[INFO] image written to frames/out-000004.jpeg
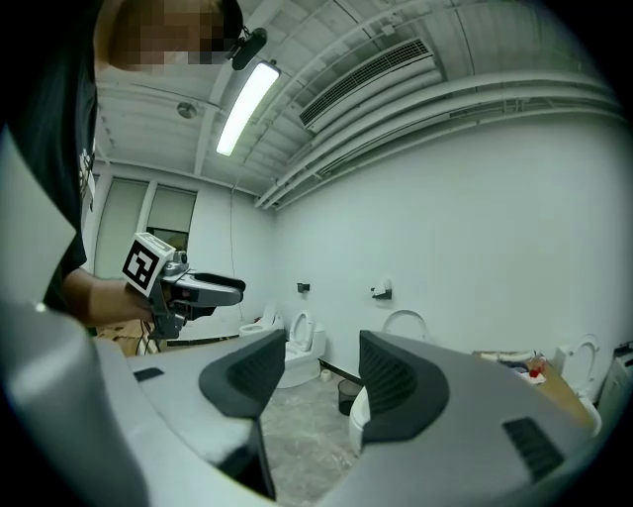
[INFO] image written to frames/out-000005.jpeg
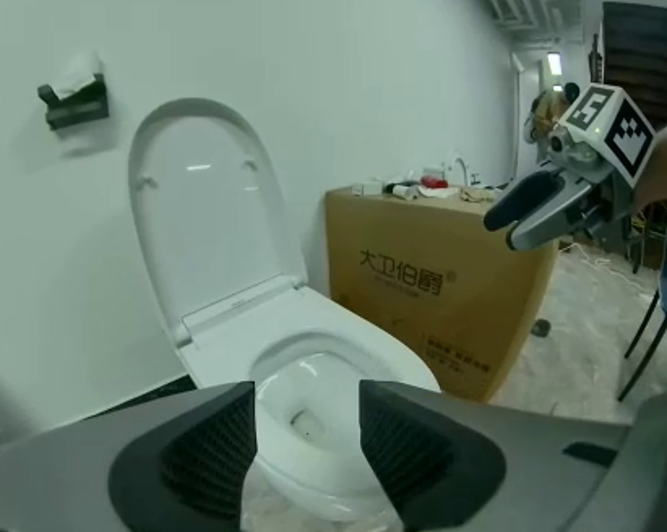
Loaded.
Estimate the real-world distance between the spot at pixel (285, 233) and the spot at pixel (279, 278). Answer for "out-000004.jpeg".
That's roughly 0.87 metres.
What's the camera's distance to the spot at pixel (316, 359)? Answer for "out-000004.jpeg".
The depth is 1.60 metres.
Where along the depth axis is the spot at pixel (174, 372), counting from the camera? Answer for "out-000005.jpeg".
About 0.81 metres from the camera.
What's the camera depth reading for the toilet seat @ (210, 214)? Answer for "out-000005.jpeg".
Somewhere near 0.55 metres.
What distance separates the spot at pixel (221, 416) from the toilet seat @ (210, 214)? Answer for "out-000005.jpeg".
Around 0.57 metres, point to point.
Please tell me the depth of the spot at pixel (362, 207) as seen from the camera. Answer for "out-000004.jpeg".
1.60 metres.
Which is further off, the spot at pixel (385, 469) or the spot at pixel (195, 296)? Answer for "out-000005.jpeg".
The spot at pixel (195, 296), I'd say.
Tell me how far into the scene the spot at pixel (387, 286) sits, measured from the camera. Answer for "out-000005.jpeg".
The camera is 0.93 metres from the spot at pixel (387, 286).
